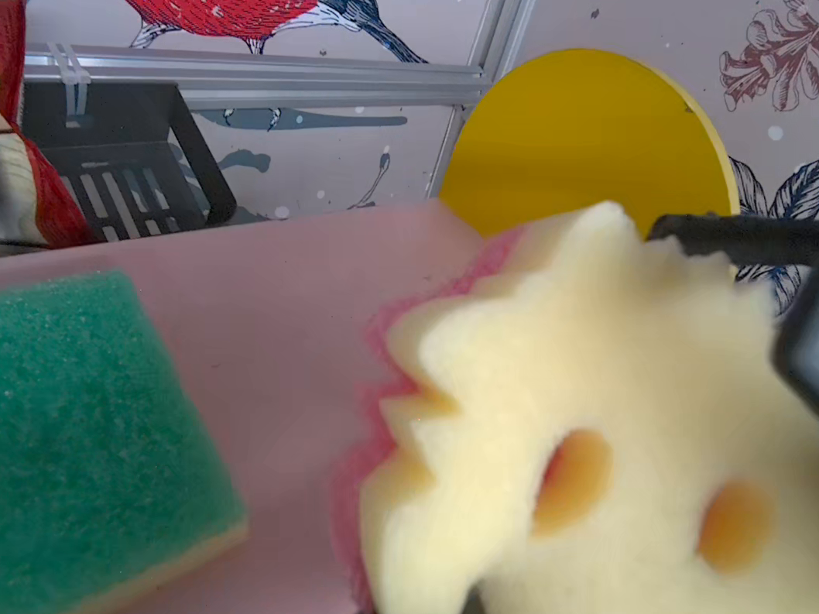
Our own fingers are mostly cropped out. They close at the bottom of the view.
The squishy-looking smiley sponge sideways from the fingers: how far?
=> Right by 3.0 cm.
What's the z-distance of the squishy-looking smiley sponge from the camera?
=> Approximately 8.5 cm.
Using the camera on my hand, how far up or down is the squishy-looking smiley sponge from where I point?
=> Up by 2.6 cm.
